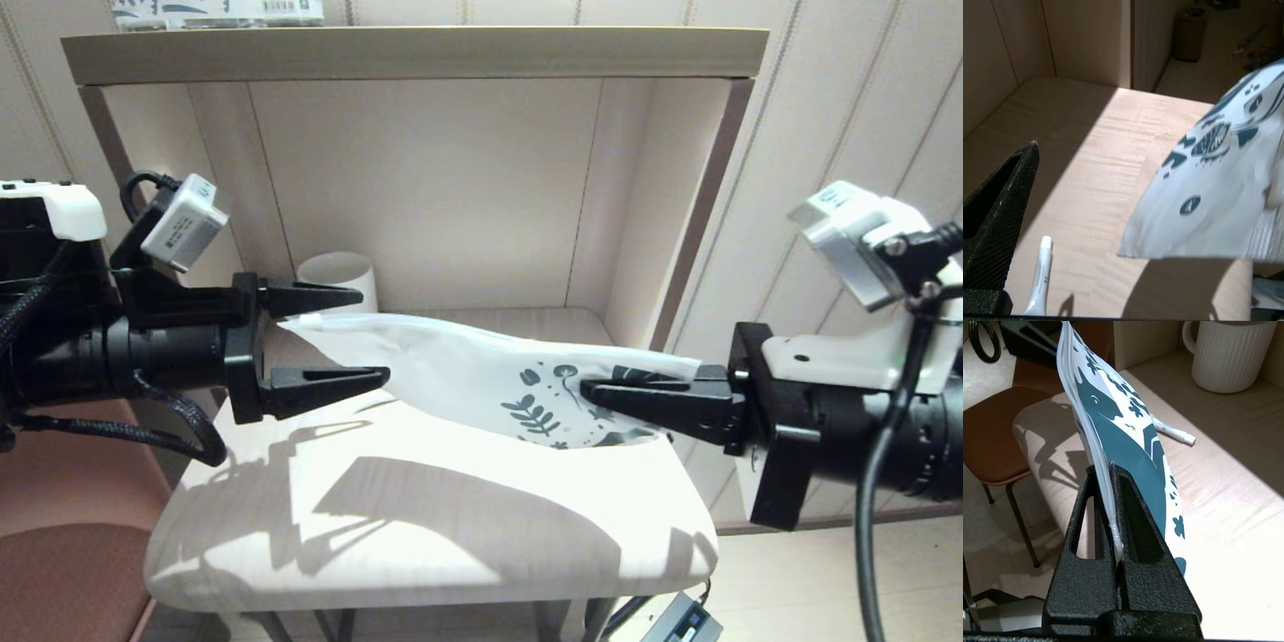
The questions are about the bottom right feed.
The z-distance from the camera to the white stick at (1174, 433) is 381 mm.
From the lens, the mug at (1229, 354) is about 392 mm away.
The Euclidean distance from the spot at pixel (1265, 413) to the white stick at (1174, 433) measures 130 mm.
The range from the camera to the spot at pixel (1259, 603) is 252 mm.
